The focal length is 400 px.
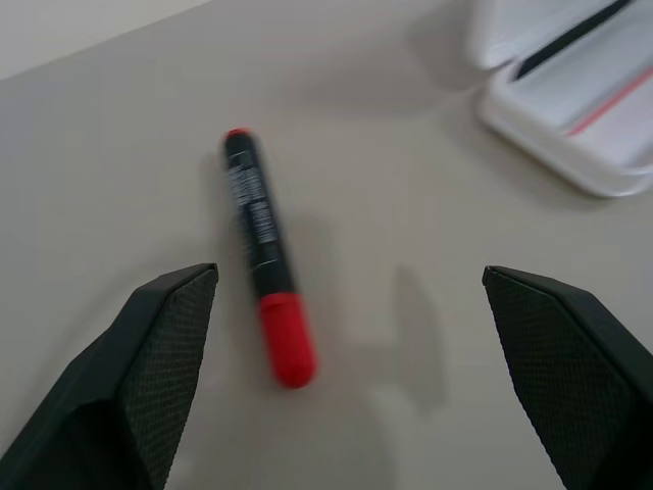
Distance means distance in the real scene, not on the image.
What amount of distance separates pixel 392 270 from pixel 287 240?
0.048 m

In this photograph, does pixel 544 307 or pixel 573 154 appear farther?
pixel 573 154

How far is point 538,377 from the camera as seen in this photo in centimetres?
7.8

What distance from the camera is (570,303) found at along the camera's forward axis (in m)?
0.072

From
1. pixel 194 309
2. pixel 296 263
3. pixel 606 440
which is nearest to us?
pixel 606 440

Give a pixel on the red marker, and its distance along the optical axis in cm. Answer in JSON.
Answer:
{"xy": [267, 256], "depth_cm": 15.8}

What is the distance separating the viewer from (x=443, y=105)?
22.0 cm

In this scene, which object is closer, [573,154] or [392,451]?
[392,451]

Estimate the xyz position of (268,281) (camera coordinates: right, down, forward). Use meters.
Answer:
(-0.021, 0.012, 0.152)

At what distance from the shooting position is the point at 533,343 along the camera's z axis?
8.1cm

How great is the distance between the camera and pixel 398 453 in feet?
0.425

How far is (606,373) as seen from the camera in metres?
0.061

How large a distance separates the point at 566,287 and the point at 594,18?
233mm

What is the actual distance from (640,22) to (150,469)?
1.073ft

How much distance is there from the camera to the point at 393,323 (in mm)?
155

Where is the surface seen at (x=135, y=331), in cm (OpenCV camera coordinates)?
(-3.1, 1.3, 6.5)

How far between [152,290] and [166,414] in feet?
0.074

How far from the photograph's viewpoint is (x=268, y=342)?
0.144 meters
